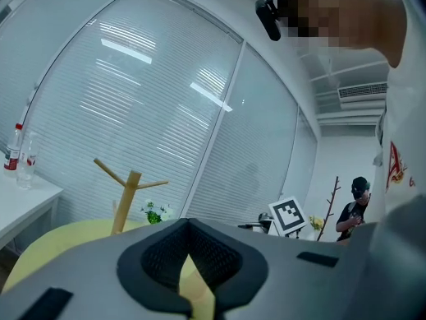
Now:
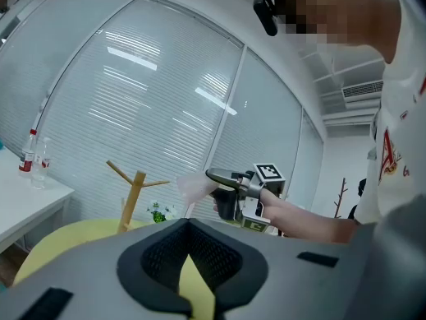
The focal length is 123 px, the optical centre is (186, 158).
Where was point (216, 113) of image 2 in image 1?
[212, 110]
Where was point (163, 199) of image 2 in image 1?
[158, 198]
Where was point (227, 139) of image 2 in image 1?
[224, 136]
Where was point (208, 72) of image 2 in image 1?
[205, 68]
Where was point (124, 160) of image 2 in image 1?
[116, 158]
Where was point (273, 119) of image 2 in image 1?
[269, 117]
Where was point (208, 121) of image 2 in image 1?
[204, 118]
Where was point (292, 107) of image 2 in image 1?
[288, 106]
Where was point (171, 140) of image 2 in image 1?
[166, 136]
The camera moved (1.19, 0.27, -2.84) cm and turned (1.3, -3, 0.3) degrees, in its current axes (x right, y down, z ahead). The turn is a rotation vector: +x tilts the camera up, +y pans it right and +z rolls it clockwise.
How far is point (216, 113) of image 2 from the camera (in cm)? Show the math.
Match in image 1: (212, 110)
Lens distortion: small
Corrected for the turn = (212, 110) rotated by (-1.3, 3, -0.3) degrees = (218, 112)
Parallax in x = 218 - 216 = 2 px, too small to triangulate
Estimated depth ≈ 82.0 cm
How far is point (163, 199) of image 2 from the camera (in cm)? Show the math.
Match in image 1: (158, 198)
Lens distortion: small
Corrected for the turn = (158, 198) rotated by (-1.3, 3, -0.3) degrees = (165, 201)
Parallax in x = 165 - 163 = 2 px, too small to triangulate
Estimated depth ≈ 73.9 cm
